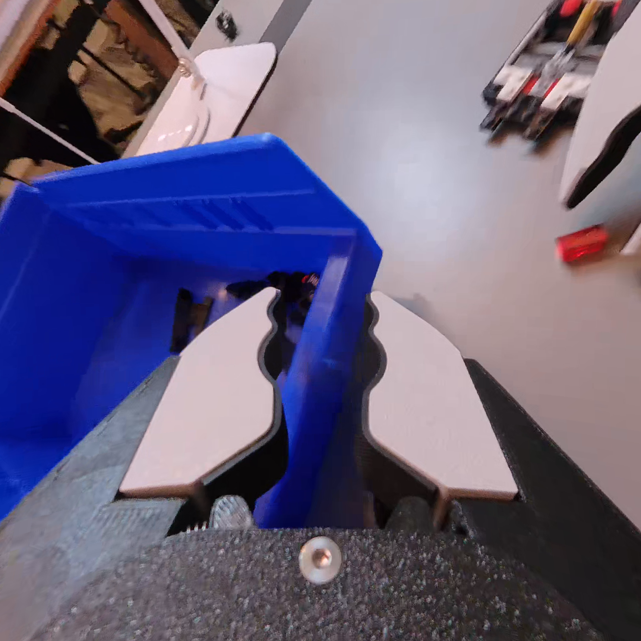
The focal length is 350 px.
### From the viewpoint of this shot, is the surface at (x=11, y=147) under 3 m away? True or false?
true

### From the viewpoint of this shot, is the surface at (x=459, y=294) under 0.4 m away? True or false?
true

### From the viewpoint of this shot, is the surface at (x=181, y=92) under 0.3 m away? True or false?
false

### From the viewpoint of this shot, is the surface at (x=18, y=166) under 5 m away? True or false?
true

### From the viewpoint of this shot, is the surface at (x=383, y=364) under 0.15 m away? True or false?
true

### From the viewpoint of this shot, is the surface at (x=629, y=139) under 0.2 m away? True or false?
true

